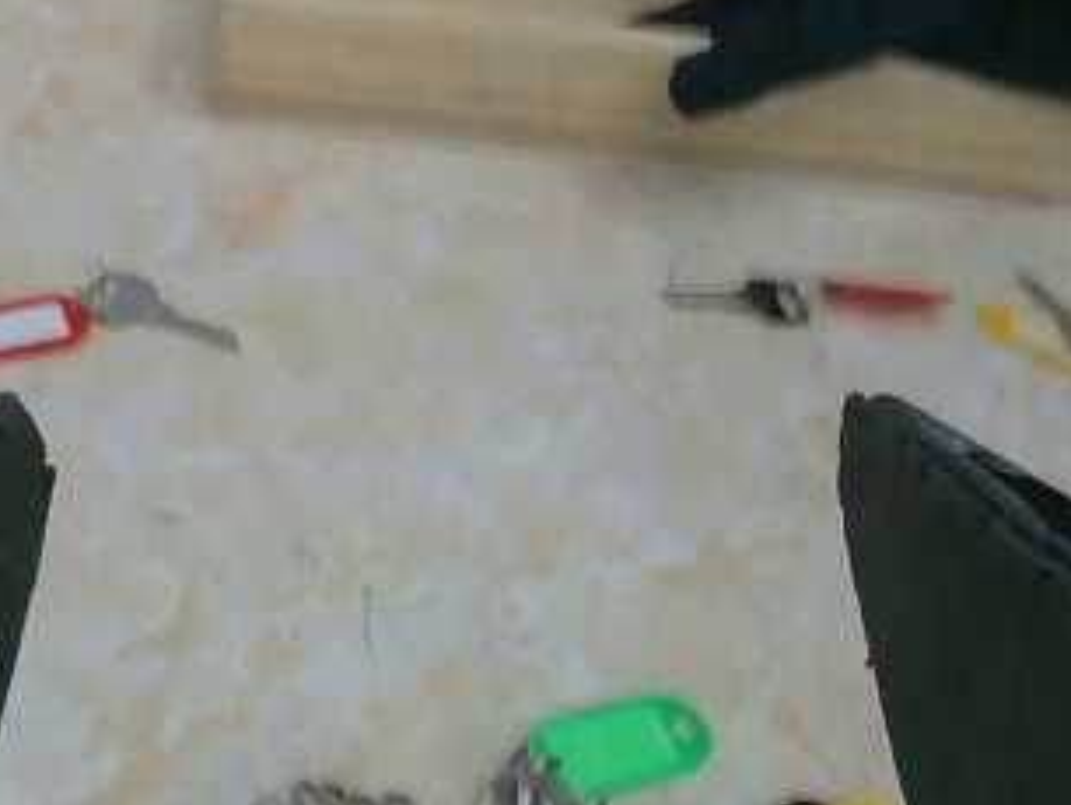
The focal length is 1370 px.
[request] Sweeping the red tag @ (x=33, y=327) closer to the green tag @ (x=621, y=747): fingers go on which side of the red tag @ (x=33, y=327), left or right, in the camera view?
[reply] left
[request] Suppose the red tag @ (x=33, y=327) slid a tiny bit right within the picture. Would its on-screen distance from the green tag @ (x=621, y=747) grow?
[reply] no
[request] If the gripper ignored the item closer to the image's top edge, which of the red tag @ (x=33, y=327) or the green tag @ (x=621, y=747) would it pick?
[reply] the green tag
